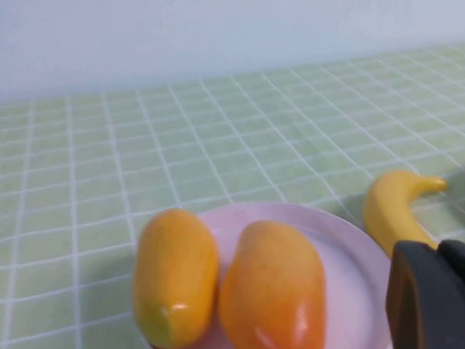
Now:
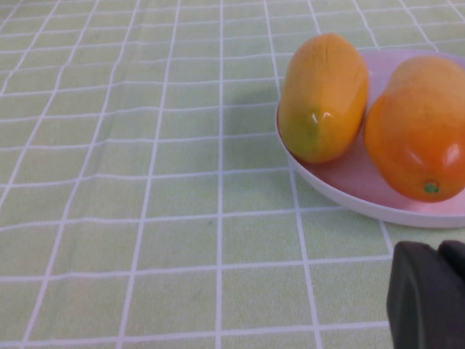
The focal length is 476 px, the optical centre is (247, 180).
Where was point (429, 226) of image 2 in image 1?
out of view
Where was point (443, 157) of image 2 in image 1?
[291, 338]
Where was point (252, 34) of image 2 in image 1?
[106, 194]
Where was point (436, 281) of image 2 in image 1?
on the gripper
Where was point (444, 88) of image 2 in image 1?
[282, 261]
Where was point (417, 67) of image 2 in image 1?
[257, 237]
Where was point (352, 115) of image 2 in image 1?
[203, 298]
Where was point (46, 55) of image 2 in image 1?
out of view
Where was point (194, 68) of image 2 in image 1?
[45, 243]
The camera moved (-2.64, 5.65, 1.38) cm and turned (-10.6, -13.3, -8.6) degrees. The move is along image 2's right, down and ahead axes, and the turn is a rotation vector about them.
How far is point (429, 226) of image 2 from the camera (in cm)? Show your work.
Same point in image 1: out of view, so can't triangulate
Depth ≈ 27.1 cm
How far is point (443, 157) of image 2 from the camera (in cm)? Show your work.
Same point in image 1: (291, 338)
Lens distortion: small
With the camera's turn undone = (291, 338) rotated by (10.6, 13.3, 8.6) degrees = (384, 263)
Disparity in y = 263 - 157 = 106 px
Pixels from centre = 263 - 180 = 83 px
Depth = (focal length · move down - pixels from centre · move ahead) / disparity = (476 · 5.65 - 83 · 1.38) / 106 = (2689.4 - 114.54) / 106 = 2574.86 / 106 = 24.3 cm
